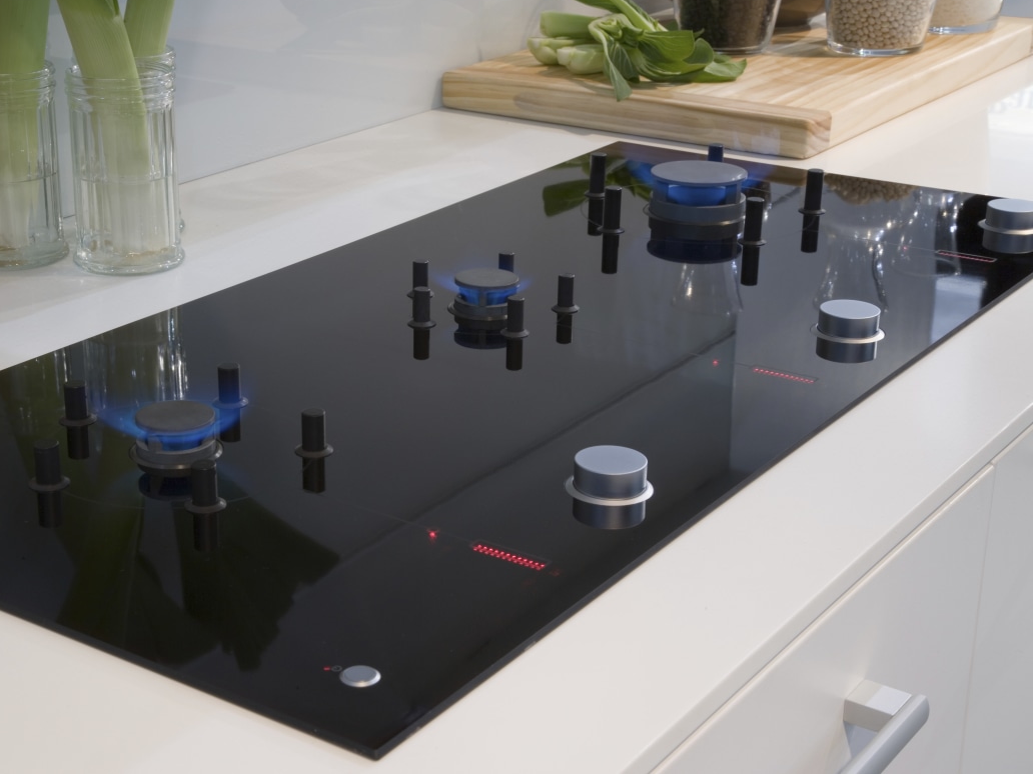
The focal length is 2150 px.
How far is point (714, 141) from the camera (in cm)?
213.5
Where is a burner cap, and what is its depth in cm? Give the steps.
Position in the image: (698, 182)
Edge pixels: (656, 182), (743, 181)
Span in pixels = √((743 - 656)² + (182 - 181)²) = 87 px
Actual span ≈ 7.7 cm
Depth = focal length × actual span / span in pixels = 2150 × 7.7 / 87 = 190.3 cm
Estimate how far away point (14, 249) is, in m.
1.761
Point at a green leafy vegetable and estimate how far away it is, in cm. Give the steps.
Position in the image: (622, 40)
Edge pixels: (540, 15), (737, 76)
Span in pixels = √((737 - 540)² + (76 - 15)²) = 206 px
Actual span ≈ 21.6 cm
Depth = focal length × actual span / span in pixels = 2150 × 21.6 / 206 = 225.4 cm
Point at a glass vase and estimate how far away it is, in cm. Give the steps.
Position in the image: (126, 170)
Edge pixels: (128, 272), (139, 59)
Span in pixels = √((139 - 128)² + (272 - 59)²) = 213 px
Actual span ≈ 17.2 cm
Depth = focal length × actual span / span in pixels = 2150 × 17.2 / 213 = 173.6 cm
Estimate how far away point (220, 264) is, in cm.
179.9
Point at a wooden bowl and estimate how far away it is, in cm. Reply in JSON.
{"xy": [789, 4], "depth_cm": 254.8}
